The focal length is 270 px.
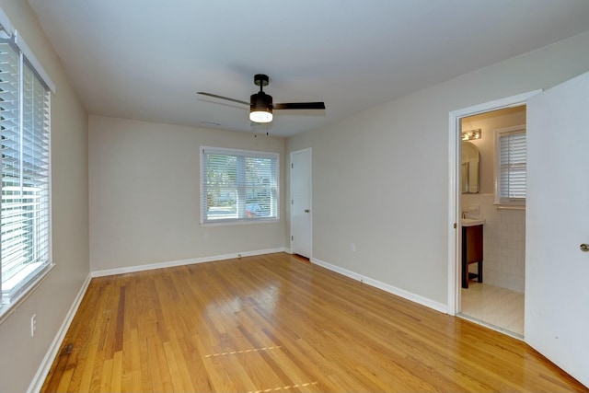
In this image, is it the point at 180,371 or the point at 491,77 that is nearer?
the point at 180,371

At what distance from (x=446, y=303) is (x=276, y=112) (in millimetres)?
3133

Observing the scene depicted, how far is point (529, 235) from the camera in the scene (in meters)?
2.22

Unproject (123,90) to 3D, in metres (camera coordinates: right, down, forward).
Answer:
(-1.97, -1.22, 3.11)

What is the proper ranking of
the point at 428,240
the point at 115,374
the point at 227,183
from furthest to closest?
the point at 227,183, the point at 428,240, the point at 115,374

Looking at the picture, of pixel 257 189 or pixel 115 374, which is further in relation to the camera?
pixel 257 189

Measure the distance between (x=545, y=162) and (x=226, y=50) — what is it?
8.79ft

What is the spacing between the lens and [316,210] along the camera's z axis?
486 centimetres

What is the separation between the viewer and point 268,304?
3090 mm

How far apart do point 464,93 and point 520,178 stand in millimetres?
1616

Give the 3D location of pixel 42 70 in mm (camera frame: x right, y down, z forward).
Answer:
(-1796, -900, 1921)

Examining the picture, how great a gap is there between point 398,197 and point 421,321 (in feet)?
4.64

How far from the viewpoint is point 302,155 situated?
5246 mm

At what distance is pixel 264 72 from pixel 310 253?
131 inches

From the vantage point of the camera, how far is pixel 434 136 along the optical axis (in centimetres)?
296

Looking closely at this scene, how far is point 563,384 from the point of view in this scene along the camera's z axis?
1.80 m

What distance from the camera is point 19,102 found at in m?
1.56

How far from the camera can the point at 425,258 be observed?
307 cm

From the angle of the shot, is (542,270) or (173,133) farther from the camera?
(173,133)

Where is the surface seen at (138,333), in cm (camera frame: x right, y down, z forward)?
(-142, 125, 245)

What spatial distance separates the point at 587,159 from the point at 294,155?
4.20 m

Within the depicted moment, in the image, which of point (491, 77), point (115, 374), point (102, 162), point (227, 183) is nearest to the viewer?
point (115, 374)

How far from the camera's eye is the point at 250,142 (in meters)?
5.35
